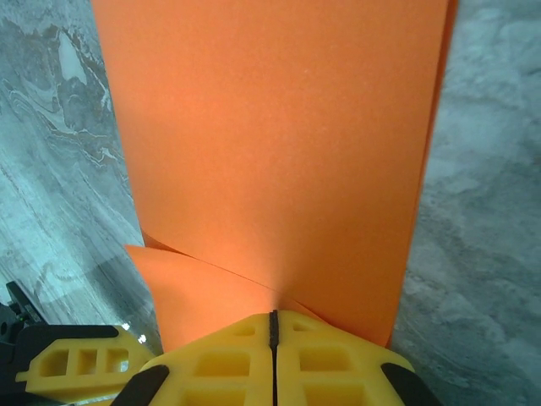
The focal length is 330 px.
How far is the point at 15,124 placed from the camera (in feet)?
0.67

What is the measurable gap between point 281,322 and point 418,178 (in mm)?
48

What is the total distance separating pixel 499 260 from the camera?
5.3 cm

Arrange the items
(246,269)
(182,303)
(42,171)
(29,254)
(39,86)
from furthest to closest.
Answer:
(29,254)
(42,171)
(39,86)
(182,303)
(246,269)

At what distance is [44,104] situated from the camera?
0.16 metres

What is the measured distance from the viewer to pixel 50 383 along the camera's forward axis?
13.4 centimetres

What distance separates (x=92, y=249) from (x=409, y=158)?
0.607ft

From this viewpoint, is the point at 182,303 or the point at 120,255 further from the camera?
the point at 120,255

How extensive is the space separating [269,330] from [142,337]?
132 mm

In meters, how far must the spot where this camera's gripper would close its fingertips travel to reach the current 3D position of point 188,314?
0.05

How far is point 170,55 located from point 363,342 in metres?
0.08

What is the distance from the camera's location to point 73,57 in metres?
0.12

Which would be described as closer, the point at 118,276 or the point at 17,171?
the point at 118,276

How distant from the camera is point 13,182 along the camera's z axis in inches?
10.33

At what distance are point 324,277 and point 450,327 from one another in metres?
0.03

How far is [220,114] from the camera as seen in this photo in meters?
0.08

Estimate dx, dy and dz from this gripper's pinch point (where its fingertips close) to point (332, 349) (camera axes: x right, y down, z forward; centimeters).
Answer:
(1.2, -0.4, -2.3)

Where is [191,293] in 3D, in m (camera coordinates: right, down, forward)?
(-0.029, 0.033, 0.121)

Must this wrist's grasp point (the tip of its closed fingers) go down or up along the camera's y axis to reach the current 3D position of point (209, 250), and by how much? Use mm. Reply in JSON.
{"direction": "up", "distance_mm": 21}

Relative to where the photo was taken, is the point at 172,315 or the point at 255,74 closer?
the point at 255,74

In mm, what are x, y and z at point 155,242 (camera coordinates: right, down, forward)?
(-45, 15, 127)

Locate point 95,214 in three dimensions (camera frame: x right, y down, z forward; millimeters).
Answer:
(-88, 6, 164)

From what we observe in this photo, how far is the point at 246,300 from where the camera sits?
10.1 cm

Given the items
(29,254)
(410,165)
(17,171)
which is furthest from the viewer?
(29,254)

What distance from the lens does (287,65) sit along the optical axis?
6.4 centimetres

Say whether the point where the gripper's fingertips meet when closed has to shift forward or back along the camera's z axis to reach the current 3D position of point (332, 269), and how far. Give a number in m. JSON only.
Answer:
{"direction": "back", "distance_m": 0.018}

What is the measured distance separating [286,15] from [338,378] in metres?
0.07
